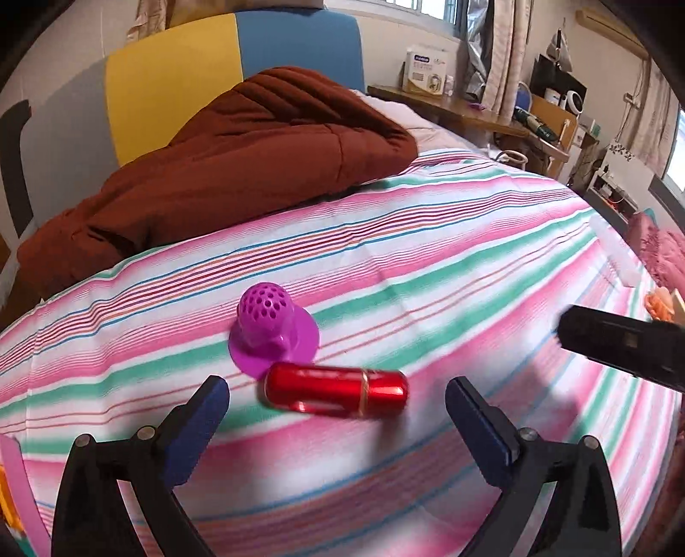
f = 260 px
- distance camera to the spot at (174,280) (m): 0.180
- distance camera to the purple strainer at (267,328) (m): 0.125
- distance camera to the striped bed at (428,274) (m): 0.198
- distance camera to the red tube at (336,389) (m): 0.120
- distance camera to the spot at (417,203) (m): 0.258
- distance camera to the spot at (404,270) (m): 0.200
